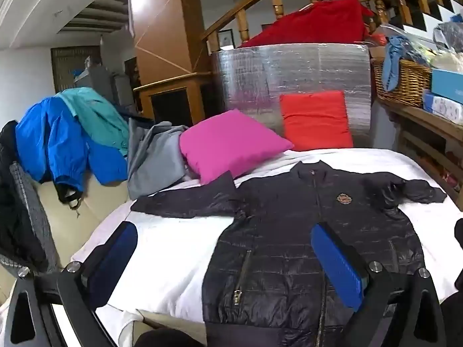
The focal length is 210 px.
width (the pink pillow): 36.4 cm
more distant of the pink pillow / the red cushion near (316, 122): The red cushion
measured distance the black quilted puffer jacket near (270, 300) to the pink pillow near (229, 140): 61.1 cm
